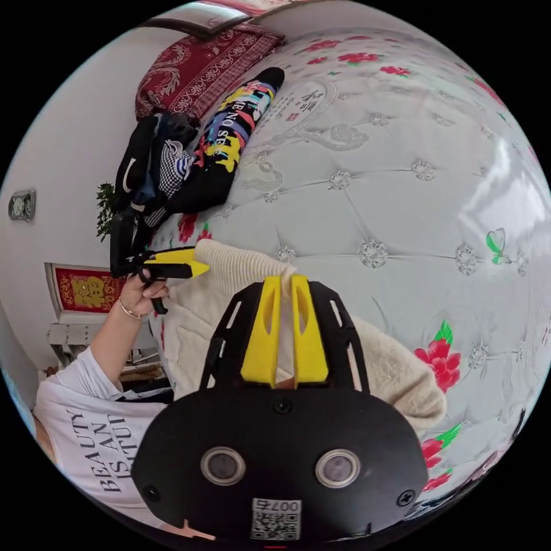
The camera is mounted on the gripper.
Given the surface at column 172, row 203 and the surface at column 324, row 142, return the one closer to the camera. Reply in plain English.

The surface at column 324, row 142, by the look of it.

Estimate the true distance between the surface at column 172, row 203 and the surface at column 324, row 142. (Unit: cm) Reply in plain English.

My estimate is 42.2 centimeters.

Camera distance of the surface at column 350, row 200 in cm? Reply in plain English.

19.3 centimeters.

From where the camera sits, does the surface at column 263, row 181 lie nearer than the surface at column 352, row 171? (yes/no)

no

Tell me the distance from the viewpoint to the surface at column 332, row 220. (Unit: cm) Reply in plain English.

Around 20.8 centimeters.

